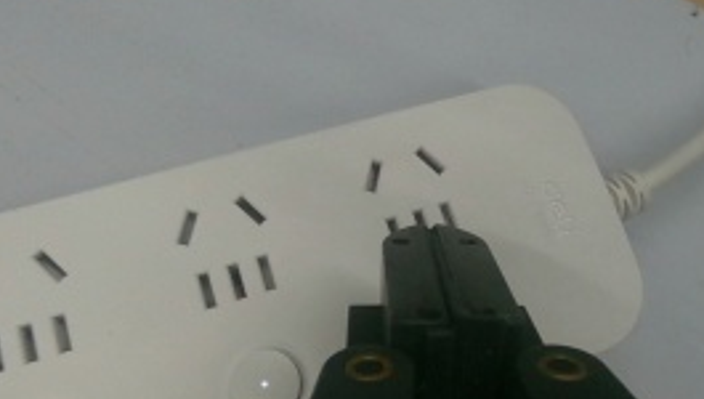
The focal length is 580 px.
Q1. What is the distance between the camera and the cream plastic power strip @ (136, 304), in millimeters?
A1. 123

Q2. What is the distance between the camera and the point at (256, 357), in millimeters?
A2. 120

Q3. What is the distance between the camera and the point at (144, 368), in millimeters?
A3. 119

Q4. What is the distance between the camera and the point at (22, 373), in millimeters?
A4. 116

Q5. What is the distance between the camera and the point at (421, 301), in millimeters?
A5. 78

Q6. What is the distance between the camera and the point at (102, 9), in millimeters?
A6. 177

